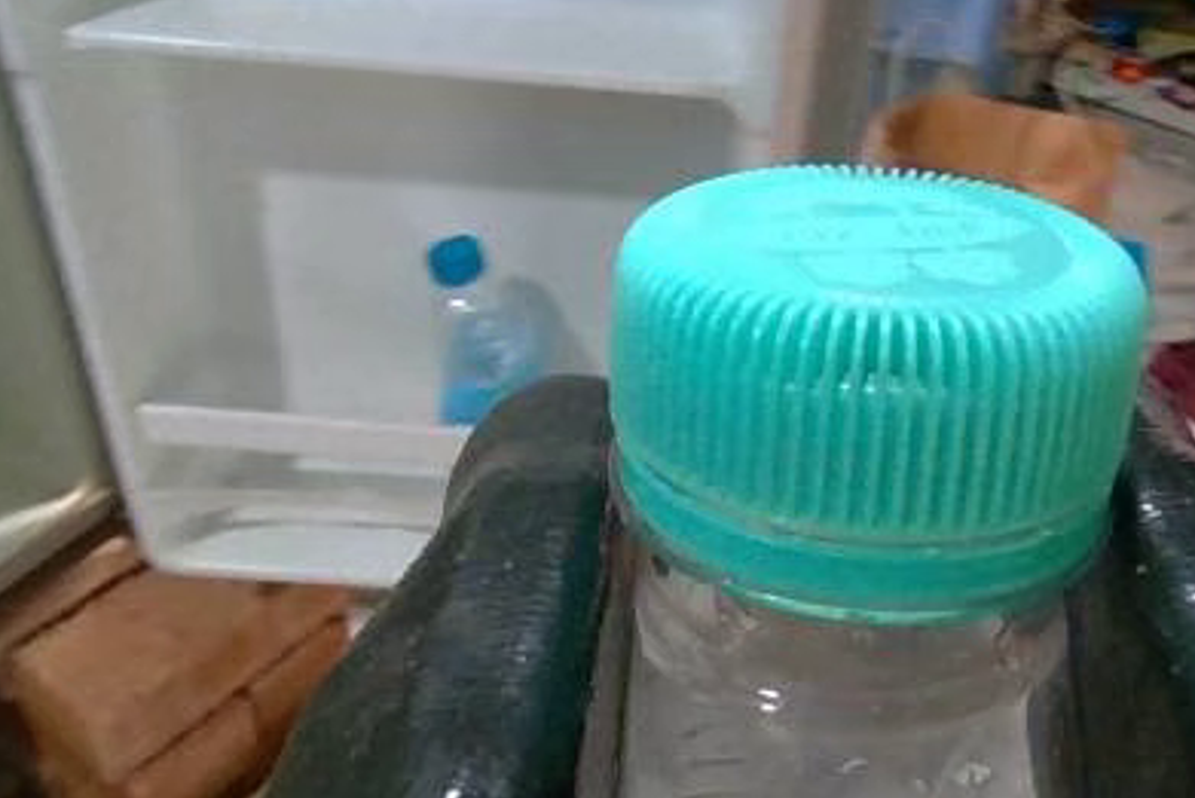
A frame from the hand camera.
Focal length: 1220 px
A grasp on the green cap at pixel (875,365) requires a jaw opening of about 0.030 m.
